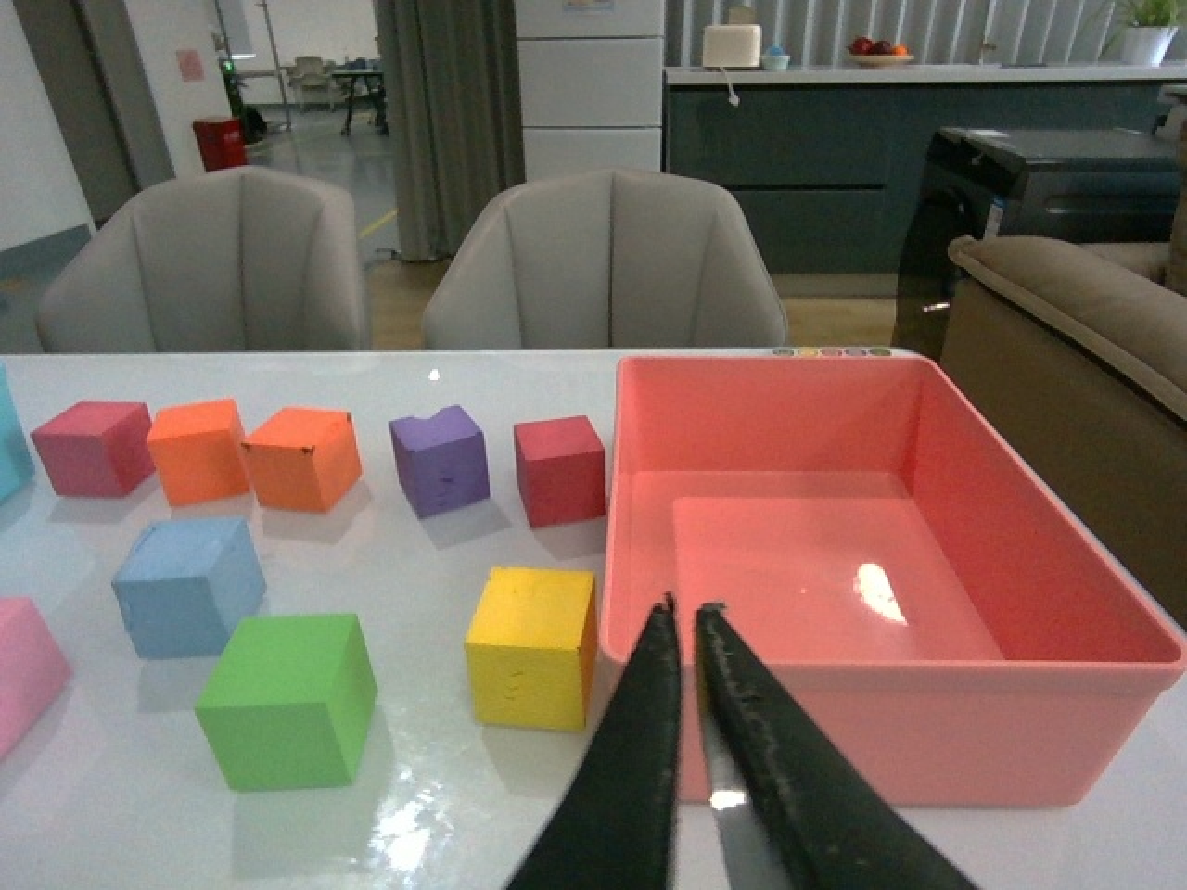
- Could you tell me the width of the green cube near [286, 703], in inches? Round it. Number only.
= 4
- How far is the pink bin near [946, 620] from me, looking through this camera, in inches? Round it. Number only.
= 19
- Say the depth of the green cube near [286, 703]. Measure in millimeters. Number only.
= 343
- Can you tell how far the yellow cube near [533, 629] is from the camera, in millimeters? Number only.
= 380
